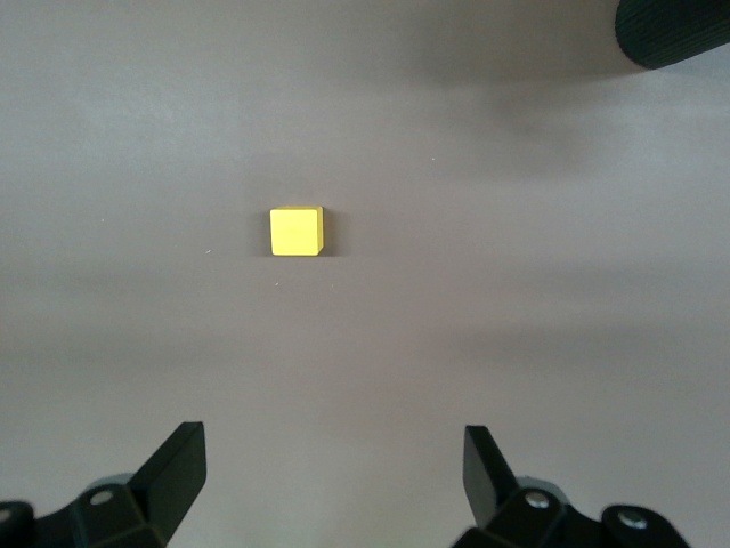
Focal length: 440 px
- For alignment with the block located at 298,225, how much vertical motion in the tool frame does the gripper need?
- Looks like 7.7 centimetres up.
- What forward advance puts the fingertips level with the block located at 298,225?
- Still 31.7 centimetres.
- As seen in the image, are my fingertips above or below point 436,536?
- In the image, the fingertips are above point 436,536.
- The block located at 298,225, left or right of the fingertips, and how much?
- 6.0 centimetres left to line up with the block located at 298,225.
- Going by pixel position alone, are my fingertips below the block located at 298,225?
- Yes.
